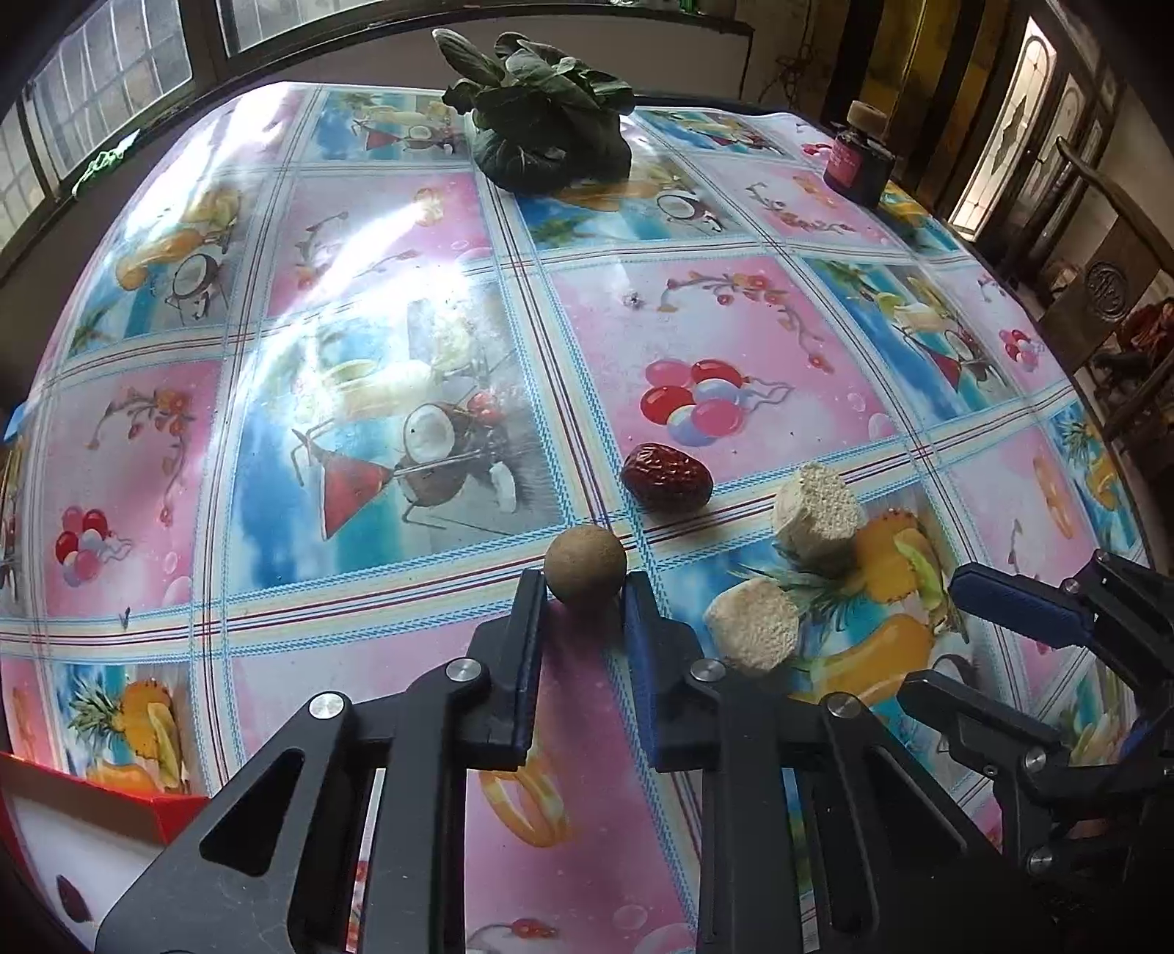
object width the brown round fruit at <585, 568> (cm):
2.1
